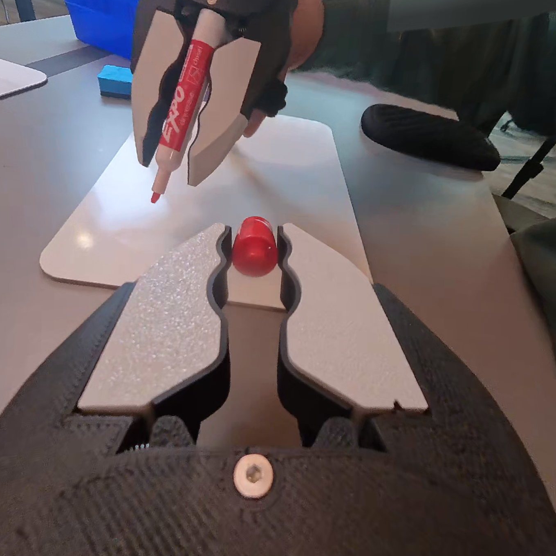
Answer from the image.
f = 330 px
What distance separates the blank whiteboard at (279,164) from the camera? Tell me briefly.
The blank whiteboard at (279,164) appears at a camera distance of 34.5 cm.
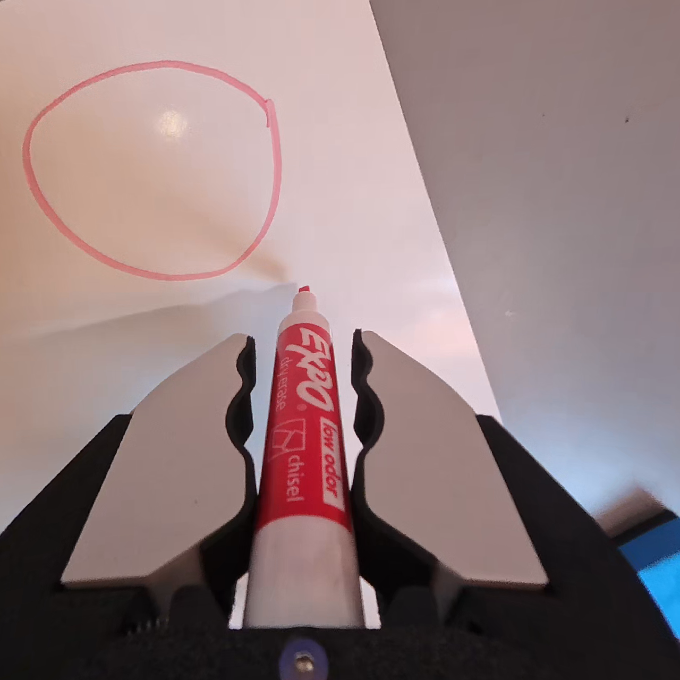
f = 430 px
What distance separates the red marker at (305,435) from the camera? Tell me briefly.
The red marker at (305,435) appears at a camera distance of 8.3 cm.
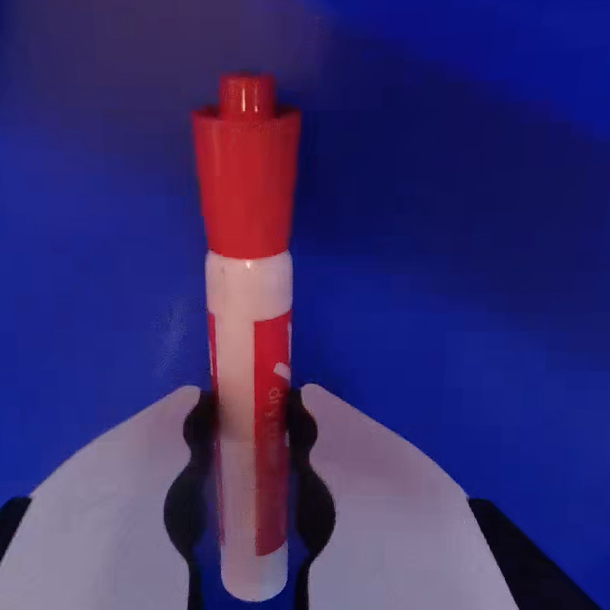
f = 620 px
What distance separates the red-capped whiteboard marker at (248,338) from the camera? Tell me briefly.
The red-capped whiteboard marker at (248,338) appears at a camera distance of 11.9 cm.
